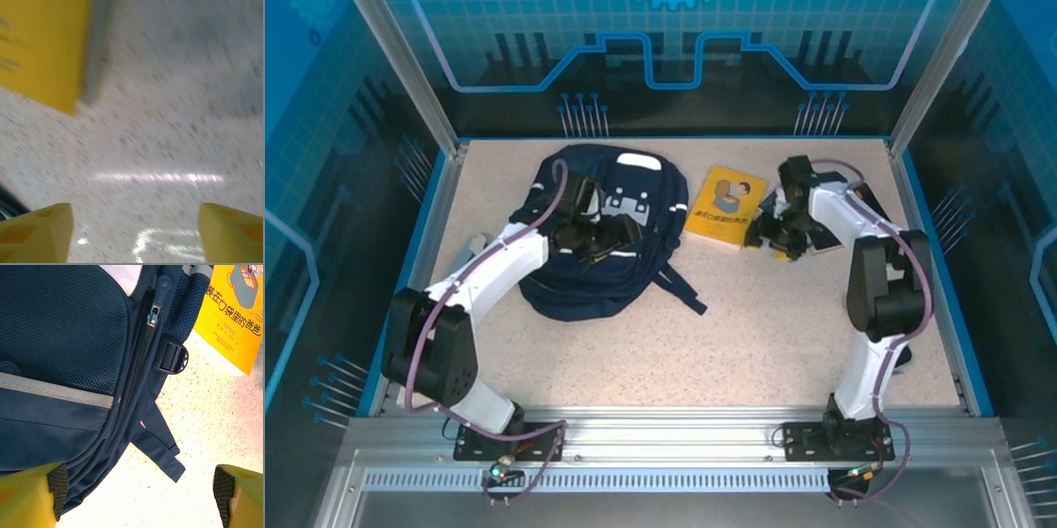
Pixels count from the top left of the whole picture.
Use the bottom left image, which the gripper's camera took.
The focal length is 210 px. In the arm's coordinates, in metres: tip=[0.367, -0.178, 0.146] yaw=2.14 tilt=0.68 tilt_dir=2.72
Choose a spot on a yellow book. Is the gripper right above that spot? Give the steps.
Yellow book: pixel (240, 314)
Spot straight below the gripper: (82, 433)
Gap right in the picture ≈ 0.242 m
Gap up in the picture ≈ 0.124 m
Picture right, in the arm's axes = (cos(yaw), sin(yaw)) = (cos(2.14), sin(2.14)) = (-0.539, 0.842)
Picture up, in the arm's axes = (-sin(yaw), cos(yaw)) = (-0.842, -0.539)
Move = gap right × picture right + gap up × picture up = 0.242 × (-0.539, 0.842) + 0.124 × (-0.842, -0.539) = (-0.235, 0.137) m
New position = tip + move = (0.367, -0.178) + (-0.235, 0.137) = (0.132, -0.041) m
Distance to move = √((-0.235)² + 0.137²) = 0.272 m
Lined up (within 0.02 m)? 0.272 ≥ 0.02, so no
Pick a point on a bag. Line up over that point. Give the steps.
Bag: pixel (43, 347)
Spot straight below the gripper: (82, 433)
Gap right in the picture ≈ -0.023 m
Gap up in the picture ≈ 0.060 m
Picture right, in the arm's axes = (cos(yaw), sin(yaw)) = (cos(2.14), sin(2.14)) = (-0.539, 0.842)
Picture up, in the arm's axes = (-sin(yaw), cos(yaw)) = (-0.842, -0.539)
Move = gap right × picture right + gap up × picture up = -0.023 × (-0.539, 0.842) + 0.060 × (-0.842, -0.539) = (-0.038, -0.052) m
New position = tip + move = (0.367, -0.178) + (-0.038, -0.052) = (0.329, -0.230) m
Distance to move = √((-0.038)² + (-0.052)²) = 0.064 m
Already lined up (within 0.02 m)? 0.064 ≥ 0.02, so no
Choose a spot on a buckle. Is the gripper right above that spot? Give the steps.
Buckle: pixel (171, 357)
Spot straight below the gripper: (82, 433)
Gap right in the picture ≈ 0.099 m
Gap up in the picture ≈ 0.059 m
Picture right, in the arm's axes = (cos(yaw), sin(yaw)) = (cos(2.14), sin(2.14)) = (-0.539, 0.842)
Picture up, in the arm's axes = (-sin(yaw), cos(yaw)) = (-0.842, -0.539)
Move = gap right × picture right + gap up × picture up = 0.099 × (-0.539, 0.842) + 0.059 × (-0.842, -0.539) = (-0.103, 0.052) m
New position = tip + move = (0.367, -0.178) + (-0.103, 0.052) = (0.264, -0.126) m
Distance to move = √((-0.103)² + 0.052²) = 0.115 m
Lined up (within 0.02 m)? 0.115 ≥ 0.02, so no
